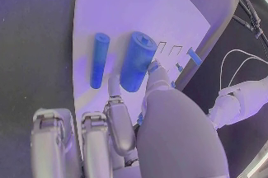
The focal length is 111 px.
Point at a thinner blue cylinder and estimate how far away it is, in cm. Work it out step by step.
Position in the image: (100, 59)
Endpoints: (96, 88), (102, 33)
Apparent span = √((102 - 96)² + (88 - 33)²) = 55 px
True span ≈ 5.0 cm
Distance = focal length · true span / apparent span = 111 · 5.0 / 55 = 10.1 cm
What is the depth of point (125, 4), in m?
0.090
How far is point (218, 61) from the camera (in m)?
0.611
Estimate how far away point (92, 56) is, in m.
0.097
